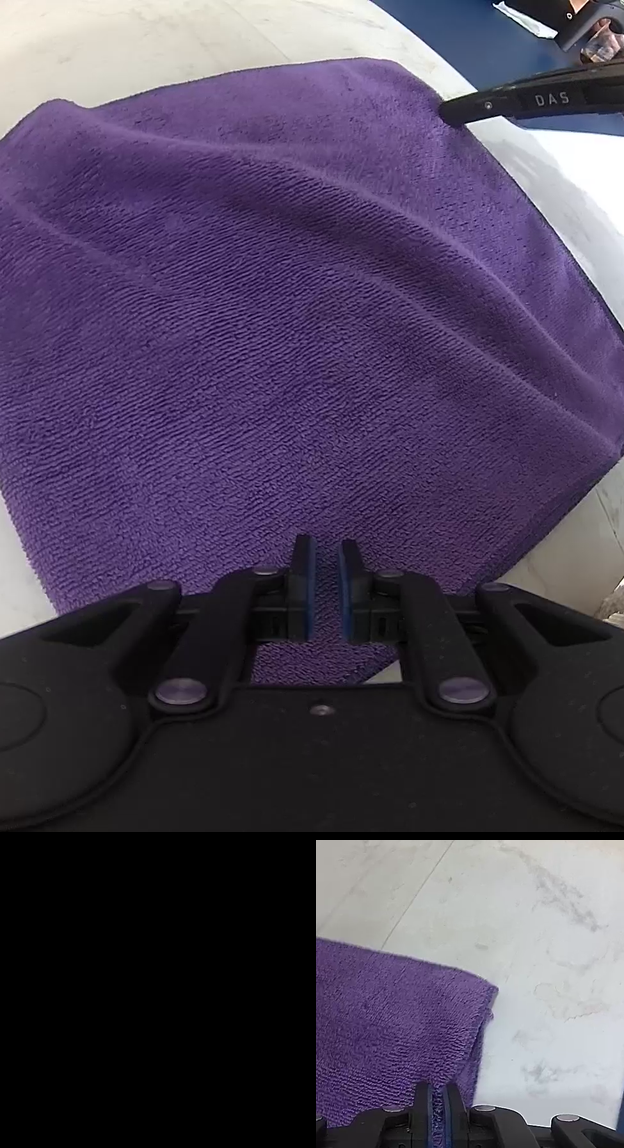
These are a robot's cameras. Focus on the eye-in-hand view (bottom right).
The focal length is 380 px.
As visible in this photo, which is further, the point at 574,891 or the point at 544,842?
the point at 544,842

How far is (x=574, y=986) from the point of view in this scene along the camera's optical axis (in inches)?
8.48

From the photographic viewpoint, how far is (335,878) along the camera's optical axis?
275 millimetres

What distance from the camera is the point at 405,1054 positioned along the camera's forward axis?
18.4 centimetres

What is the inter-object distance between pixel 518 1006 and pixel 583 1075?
0.052 meters

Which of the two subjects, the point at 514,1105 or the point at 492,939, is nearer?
the point at 514,1105

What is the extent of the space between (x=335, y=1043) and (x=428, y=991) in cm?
5.7

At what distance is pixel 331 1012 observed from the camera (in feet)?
0.651

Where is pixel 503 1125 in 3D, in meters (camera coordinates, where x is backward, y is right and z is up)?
(-0.090, 0.009, -0.032)

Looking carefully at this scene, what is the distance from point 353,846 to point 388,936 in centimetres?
12.2

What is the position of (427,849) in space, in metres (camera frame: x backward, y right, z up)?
(-0.296, -0.033, 0.119)

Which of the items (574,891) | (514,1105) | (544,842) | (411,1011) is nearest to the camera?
(514,1105)

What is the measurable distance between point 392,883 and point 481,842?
0.286ft

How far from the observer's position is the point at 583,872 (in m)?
0.278

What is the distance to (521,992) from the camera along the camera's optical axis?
0.213 metres

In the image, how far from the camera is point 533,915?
24.9 centimetres

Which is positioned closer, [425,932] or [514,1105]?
[514,1105]

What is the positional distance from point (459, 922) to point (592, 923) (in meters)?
0.090

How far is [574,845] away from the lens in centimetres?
30.0

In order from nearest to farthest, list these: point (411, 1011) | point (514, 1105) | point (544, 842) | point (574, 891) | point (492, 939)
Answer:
1. point (514, 1105)
2. point (411, 1011)
3. point (492, 939)
4. point (574, 891)
5. point (544, 842)

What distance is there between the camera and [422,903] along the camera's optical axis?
0.257 metres

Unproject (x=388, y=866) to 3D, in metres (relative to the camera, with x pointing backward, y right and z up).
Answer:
(-0.282, -0.062, 0.101)

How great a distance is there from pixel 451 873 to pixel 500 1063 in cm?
15.6
